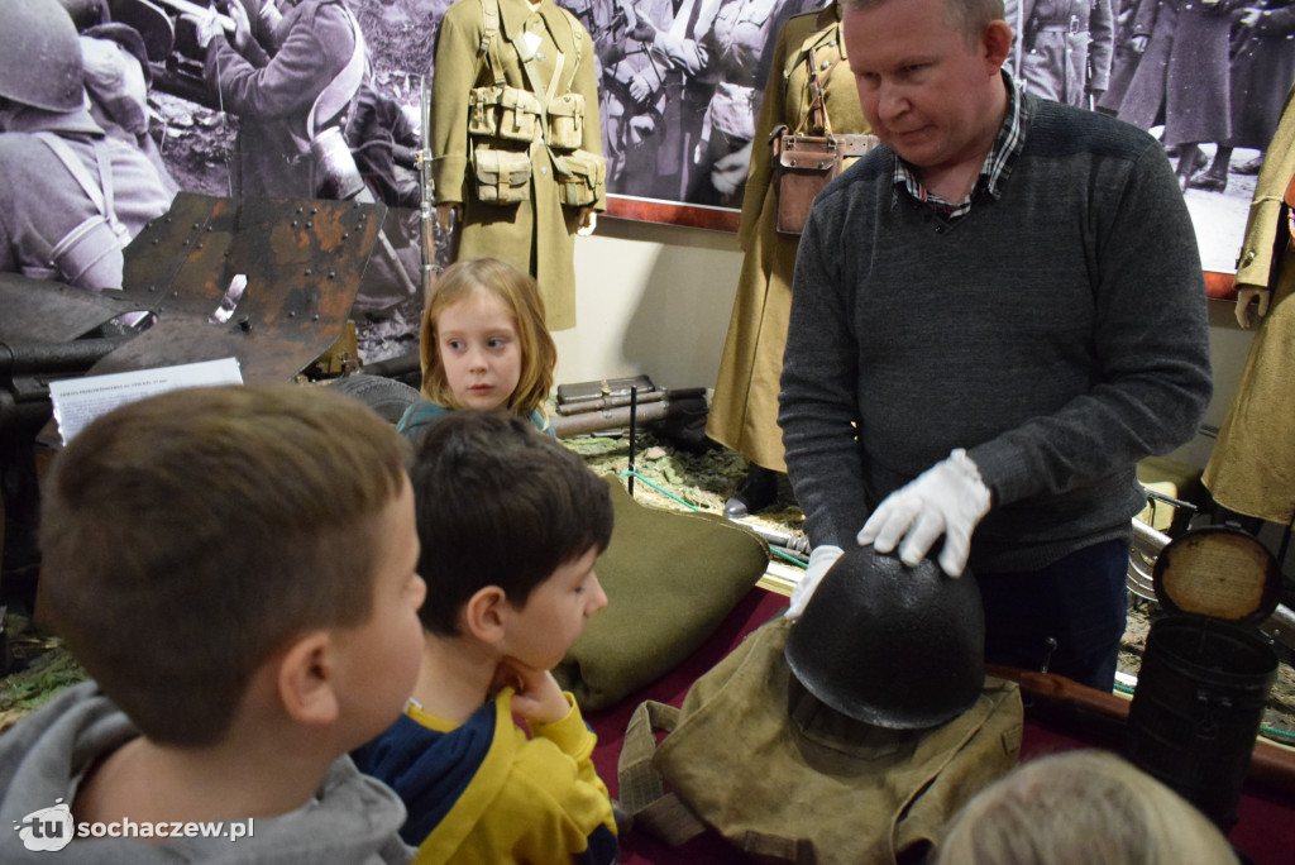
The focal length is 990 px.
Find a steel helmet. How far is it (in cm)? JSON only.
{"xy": [890, 641], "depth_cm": 108.5}
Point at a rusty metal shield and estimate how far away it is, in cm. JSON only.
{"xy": [262, 275], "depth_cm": 230.0}
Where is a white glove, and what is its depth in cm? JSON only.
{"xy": [931, 515], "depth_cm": 114.6}
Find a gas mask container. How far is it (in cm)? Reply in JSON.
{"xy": [1205, 668], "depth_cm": 107.7}
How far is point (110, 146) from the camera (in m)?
2.972
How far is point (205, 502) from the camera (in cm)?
68.4
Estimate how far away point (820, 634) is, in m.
1.133
